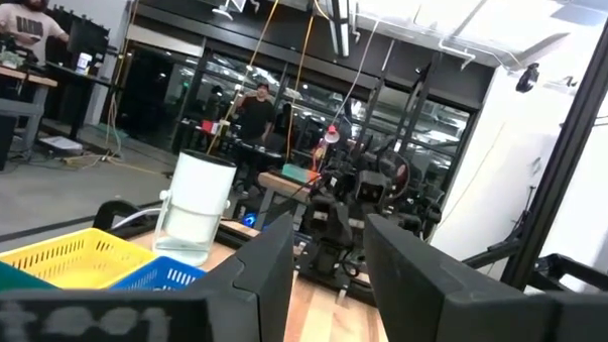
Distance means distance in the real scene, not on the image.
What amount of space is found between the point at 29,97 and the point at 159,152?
75.47 inches

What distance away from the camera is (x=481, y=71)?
179.21 inches

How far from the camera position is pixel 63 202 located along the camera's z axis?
2769 mm

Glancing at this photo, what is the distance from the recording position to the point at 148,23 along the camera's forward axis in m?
5.14

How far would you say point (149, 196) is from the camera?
12.007ft

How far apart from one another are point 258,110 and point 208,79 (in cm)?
116.1

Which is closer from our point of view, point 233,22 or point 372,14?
point 372,14

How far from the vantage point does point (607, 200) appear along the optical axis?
10.109 ft

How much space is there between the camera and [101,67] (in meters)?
3.85

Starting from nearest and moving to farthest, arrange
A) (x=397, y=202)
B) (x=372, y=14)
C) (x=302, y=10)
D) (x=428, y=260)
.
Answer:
1. (x=428, y=260)
2. (x=397, y=202)
3. (x=372, y=14)
4. (x=302, y=10)

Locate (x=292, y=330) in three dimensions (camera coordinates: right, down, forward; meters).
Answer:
(-0.018, 0.254, 0.516)

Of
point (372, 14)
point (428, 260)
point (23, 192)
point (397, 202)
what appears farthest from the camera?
point (372, 14)

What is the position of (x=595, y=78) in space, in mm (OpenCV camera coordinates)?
(569, -181, 634)

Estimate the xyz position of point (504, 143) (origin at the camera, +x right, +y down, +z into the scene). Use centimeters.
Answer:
(249.5, -33.8, 404.4)

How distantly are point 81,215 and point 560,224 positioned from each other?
183.13 inches

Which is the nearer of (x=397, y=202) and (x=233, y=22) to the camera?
(x=397, y=202)

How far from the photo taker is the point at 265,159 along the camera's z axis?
427.3 centimetres

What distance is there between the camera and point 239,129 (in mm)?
4519

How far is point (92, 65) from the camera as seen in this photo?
12.172 feet

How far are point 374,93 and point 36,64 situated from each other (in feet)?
13.13

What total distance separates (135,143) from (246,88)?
1988 millimetres

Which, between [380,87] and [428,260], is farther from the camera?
[380,87]

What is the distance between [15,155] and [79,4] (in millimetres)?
2243
